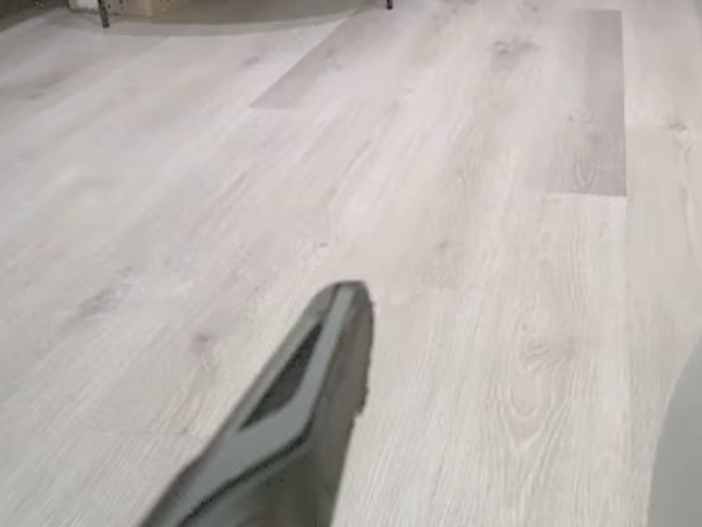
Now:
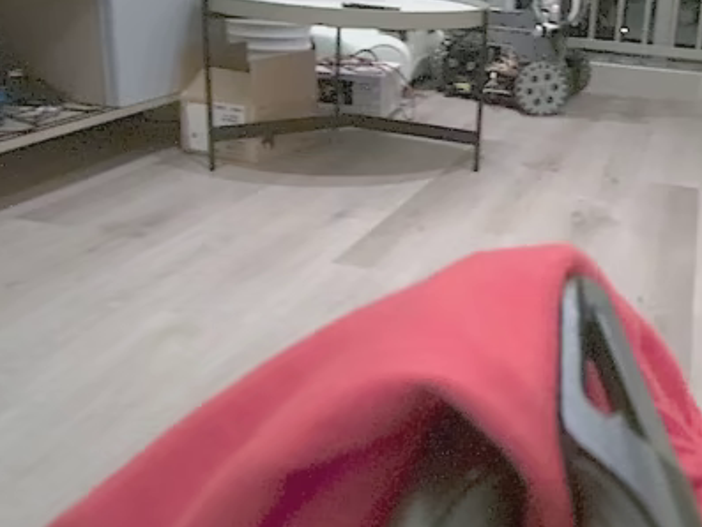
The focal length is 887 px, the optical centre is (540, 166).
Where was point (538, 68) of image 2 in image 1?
out of view
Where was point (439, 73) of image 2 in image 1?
out of view
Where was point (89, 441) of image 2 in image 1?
[18, 292]
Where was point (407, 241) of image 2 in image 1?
[328, 78]
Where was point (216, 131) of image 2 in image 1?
out of view
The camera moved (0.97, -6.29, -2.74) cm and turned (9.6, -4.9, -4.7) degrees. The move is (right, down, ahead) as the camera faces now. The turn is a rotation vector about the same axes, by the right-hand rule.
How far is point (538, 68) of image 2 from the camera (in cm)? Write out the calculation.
Same point in image 1: out of view, so can't triangulate
Depth by eye ≈ 346.8 cm
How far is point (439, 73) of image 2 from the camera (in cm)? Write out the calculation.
Same point in image 1: out of view, so can't triangulate
Depth by eye ≈ 375.0 cm
